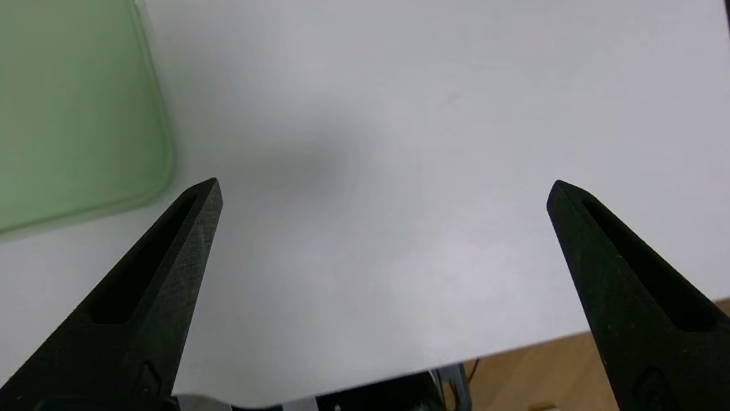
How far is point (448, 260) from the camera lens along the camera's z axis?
1.037 ft

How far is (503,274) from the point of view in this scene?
31.9 centimetres

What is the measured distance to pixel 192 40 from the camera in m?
0.301

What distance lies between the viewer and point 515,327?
0.321m

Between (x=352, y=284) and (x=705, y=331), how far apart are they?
24.9 cm

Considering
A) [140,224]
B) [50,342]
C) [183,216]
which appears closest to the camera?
[50,342]

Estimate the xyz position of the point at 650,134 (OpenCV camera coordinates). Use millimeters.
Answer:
(207, -52, 321)

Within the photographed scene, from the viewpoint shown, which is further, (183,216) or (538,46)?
(538,46)

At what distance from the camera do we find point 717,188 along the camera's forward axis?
325 millimetres

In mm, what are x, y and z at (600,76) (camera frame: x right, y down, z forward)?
(169, -93, 317)

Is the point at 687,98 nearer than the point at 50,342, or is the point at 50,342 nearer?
the point at 50,342

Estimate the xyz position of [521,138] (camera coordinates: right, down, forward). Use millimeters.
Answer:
(113, -48, 316)

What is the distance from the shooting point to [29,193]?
0.297m

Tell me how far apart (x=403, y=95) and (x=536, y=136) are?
0.101 m

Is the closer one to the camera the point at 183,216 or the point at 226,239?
the point at 183,216

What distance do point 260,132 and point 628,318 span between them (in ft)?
0.872

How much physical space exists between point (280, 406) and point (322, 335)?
64 mm

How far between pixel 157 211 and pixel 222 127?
77 millimetres

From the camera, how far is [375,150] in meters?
0.311

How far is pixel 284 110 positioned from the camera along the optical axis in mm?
306

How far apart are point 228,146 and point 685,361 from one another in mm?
287

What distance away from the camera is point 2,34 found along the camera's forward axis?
0.292m

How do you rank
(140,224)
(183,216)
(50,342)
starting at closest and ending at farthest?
(50,342) < (183,216) < (140,224)
